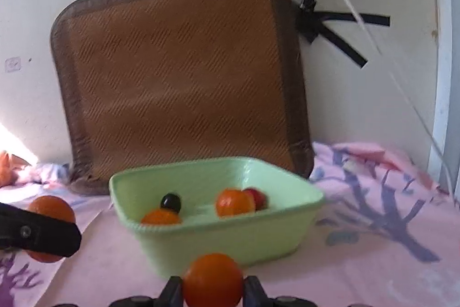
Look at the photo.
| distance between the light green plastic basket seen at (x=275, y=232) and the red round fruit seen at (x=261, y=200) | 3.9 inches. |
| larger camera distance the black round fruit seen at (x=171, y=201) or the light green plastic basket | The black round fruit. |
